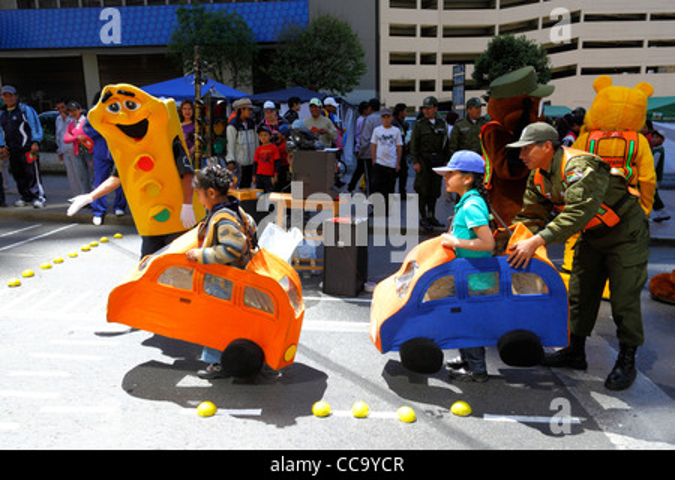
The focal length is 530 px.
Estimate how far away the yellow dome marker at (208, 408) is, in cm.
337.9
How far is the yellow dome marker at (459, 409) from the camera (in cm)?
342.7
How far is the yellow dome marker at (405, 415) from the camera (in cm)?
334.6
